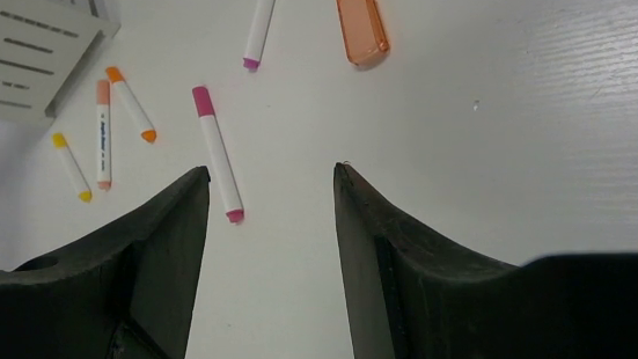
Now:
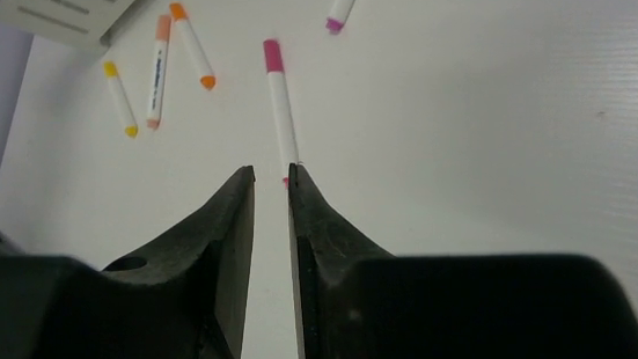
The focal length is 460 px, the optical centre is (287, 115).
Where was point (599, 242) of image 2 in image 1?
[494, 216]
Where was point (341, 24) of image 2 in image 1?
[257, 62]
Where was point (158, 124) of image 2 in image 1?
[109, 184]
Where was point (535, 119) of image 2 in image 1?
[427, 118]
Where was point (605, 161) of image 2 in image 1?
[487, 144]
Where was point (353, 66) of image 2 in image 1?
[273, 98]
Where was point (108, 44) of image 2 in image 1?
[53, 116]
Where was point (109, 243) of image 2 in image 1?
hidden
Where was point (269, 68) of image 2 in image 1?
[200, 113]
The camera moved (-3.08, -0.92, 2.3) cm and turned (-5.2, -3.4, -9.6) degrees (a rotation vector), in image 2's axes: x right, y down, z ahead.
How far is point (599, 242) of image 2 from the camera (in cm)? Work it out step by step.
Match in image 1: (494, 216)
Lens distortion: small
With the camera's turn undone = (494, 216) rotated by (5.2, 3.4, 9.6) degrees = (507, 211)
Disparity in x = 507 - 599 = -92 px
Pixels from centre = 507 - 287 = 220 px
Depth = (focal length × move right - pixels from centre × move ahead) / disparity = (460 × (-3.08) - 220 × 2.3) / (-92) = (-1416.8 - 506) / (-92) = -1922.8 / (-92) = 20.9 cm
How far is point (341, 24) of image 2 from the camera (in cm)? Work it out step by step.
Match in image 1: (257, 62)
Lens distortion: small
With the camera's turn undone = (257, 62) rotated by (5.2, 3.4, 9.6) degrees = (297, 17)
Disparity in x = 297 - 341 = -44 px
Pixels from centre = 297 - 287 = 10 px
Depth = (focal length × move right - pixels from centre × move ahead) / disparity = (460 × (-3.08) - 10 × 2.3) / (-44) = (-1416.8 - 23) / (-44) = -1439.8 / (-44) = 32.7 cm
